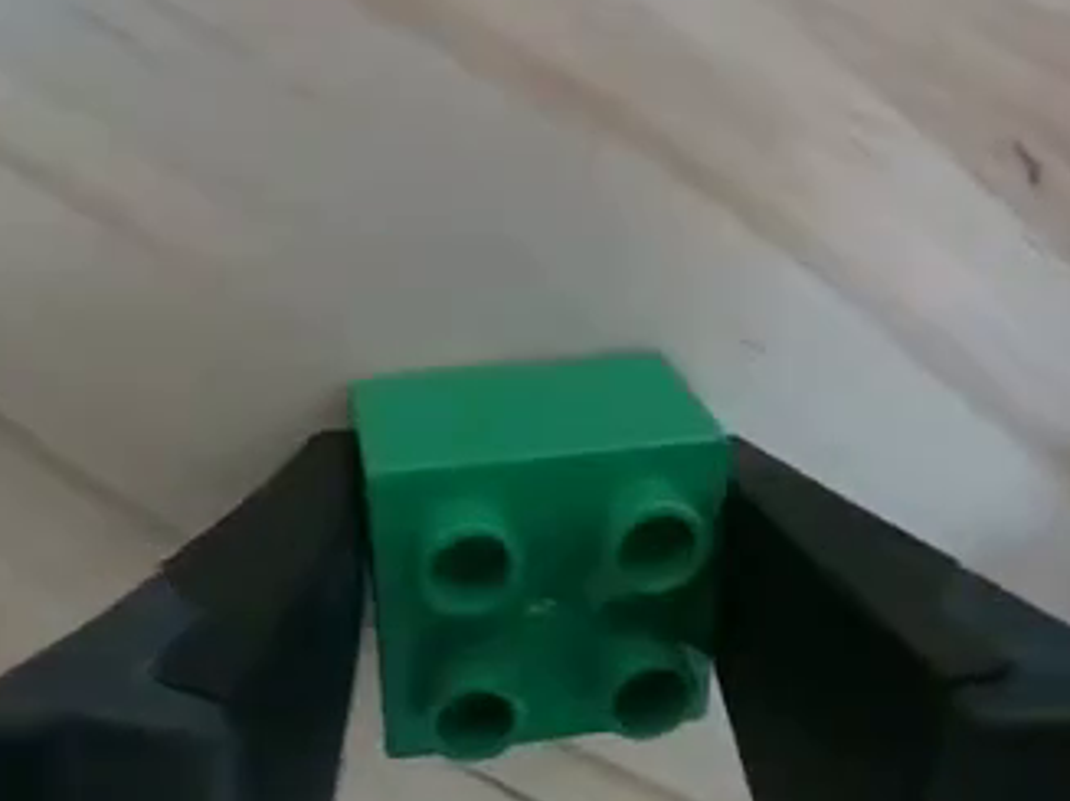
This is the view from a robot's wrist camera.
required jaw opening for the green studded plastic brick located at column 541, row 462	29 mm
